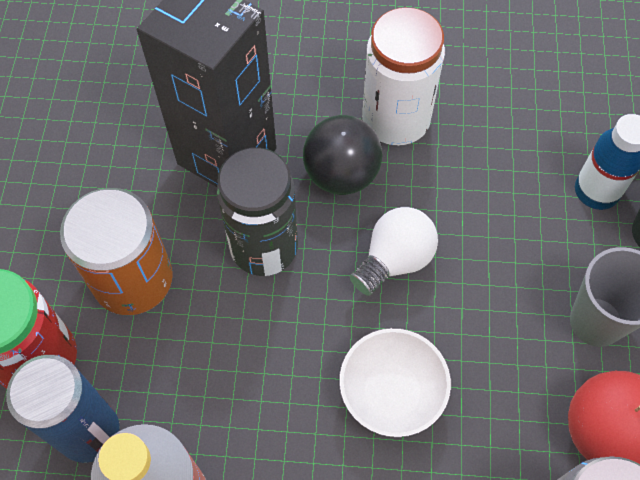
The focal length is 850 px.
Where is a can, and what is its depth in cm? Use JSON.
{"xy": [117, 250], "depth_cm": 67.2}
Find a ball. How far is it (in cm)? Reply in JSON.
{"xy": [342, 154], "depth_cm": 75.7}
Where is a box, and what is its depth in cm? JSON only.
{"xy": [210, 79], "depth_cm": 64.7}
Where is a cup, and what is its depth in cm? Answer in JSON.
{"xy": [612, 295], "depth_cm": 75.5}
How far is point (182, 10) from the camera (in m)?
0.66
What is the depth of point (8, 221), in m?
0.81
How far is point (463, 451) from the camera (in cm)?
71.3
